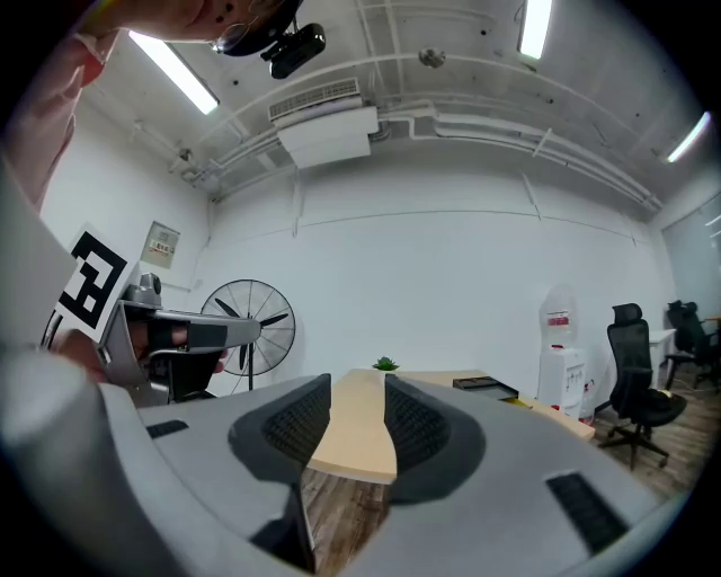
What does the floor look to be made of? Wood or wood-look planks.
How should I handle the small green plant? Grip it gently and low down so its leaves aren't crushed.
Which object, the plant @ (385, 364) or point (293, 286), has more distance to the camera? Point (293, 286)
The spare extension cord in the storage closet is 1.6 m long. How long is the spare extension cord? 1.6 m
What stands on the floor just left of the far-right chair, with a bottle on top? It is a white water dispenser.
